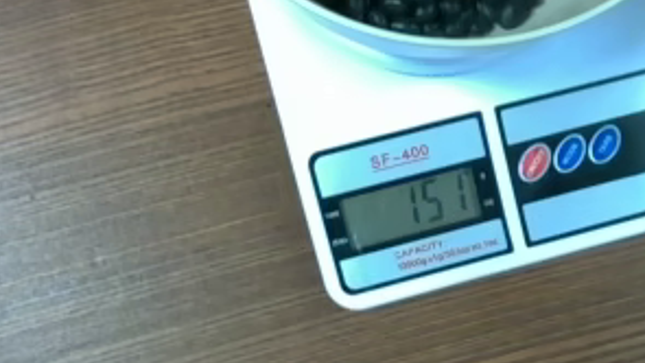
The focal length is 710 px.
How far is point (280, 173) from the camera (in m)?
0.28
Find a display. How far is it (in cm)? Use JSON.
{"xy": [427, 204], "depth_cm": 27.2}
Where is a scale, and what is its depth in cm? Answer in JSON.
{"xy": [490, 169], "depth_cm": 27.2}
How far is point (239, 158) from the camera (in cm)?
28.3
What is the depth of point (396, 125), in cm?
26.7
